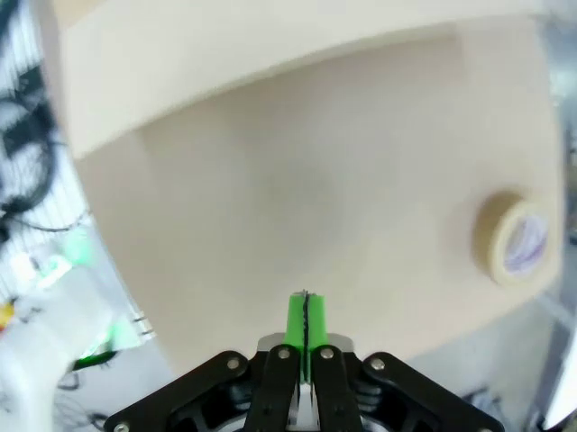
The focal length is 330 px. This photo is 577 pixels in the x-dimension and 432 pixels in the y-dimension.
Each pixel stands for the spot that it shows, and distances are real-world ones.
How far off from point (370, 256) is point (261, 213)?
131 millimetres

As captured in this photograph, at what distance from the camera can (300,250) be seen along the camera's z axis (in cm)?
35.0

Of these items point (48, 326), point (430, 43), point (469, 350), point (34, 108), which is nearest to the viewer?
point (430, 43)

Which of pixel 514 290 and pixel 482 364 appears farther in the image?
pixel 482 364

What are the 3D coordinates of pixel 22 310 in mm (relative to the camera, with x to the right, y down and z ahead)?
(-376, 124, 339)

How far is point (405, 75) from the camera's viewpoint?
301 mm

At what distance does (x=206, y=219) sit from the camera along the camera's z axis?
331 mm

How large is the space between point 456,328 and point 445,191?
0.662ft

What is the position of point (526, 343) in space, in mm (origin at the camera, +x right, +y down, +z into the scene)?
(1226, 618, 1282)

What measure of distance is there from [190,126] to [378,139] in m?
0.189

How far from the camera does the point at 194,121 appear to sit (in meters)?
0.302

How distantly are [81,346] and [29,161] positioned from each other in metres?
0.317

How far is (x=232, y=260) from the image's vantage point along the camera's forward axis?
0.347 metres

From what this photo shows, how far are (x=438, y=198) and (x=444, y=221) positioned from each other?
31 mm

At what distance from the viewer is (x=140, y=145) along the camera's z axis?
0.994ft

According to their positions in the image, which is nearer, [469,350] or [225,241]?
[225,241]

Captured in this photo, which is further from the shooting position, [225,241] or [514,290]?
[514,290]

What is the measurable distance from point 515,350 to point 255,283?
1.611 meters

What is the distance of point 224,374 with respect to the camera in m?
0.092

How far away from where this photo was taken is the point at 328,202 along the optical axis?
0.336 metres

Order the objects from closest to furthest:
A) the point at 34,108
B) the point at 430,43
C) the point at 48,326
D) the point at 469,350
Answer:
the point at 430,43 → the point at 48,326 → the point at 34,108 → the point at 469,350

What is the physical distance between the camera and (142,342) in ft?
1.750

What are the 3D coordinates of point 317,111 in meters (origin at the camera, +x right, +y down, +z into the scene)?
(0.028, -0.111, 0.308)
